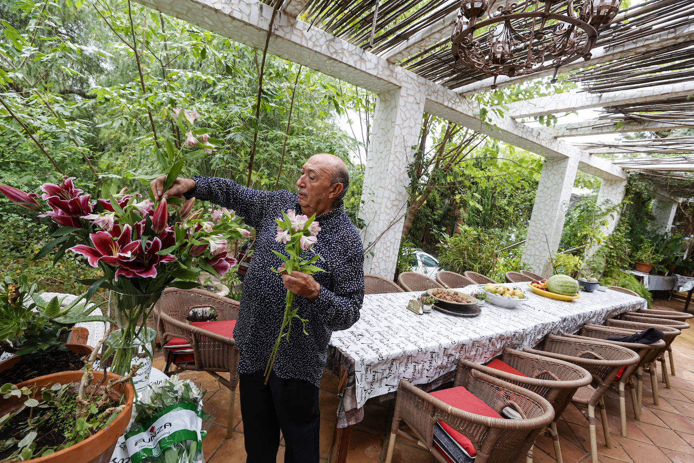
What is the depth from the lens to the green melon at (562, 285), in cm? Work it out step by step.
Edges: (546, 281), (579, 288)
Real span across the line of sight ~ 35.0 cm
Span in pixels = sqrt((579 - 546)**2 + (288 - 281)**2) = 34 px
Focal length ~ 320 px
Depth = focal length * real span / span in pixels = 320 * 35.0 / 34 = 329.4 cm
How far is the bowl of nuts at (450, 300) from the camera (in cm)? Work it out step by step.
Edges: (428, 295), (479, 306)
Real span across the line of sight ~ 39.3 cm
Span in pixels = sqrt((479 - 428)**2 + (306 - 295)**2) = 52 px
Depth = focal length * real span / span in pixels = 320 * 39.3 / 52 = 241.8 cm
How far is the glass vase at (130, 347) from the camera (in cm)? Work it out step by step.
Edges: (151, 293), (137, 391)
Real span across the line of sight ~ 23.8 cm
Span in pixels = sqrt((151 - 137)**2 + (391 - 293)**2) = 99 px
Depth = focal length * real span / span in pixels = 320 * 23.8 / 99 = 76.9 cm
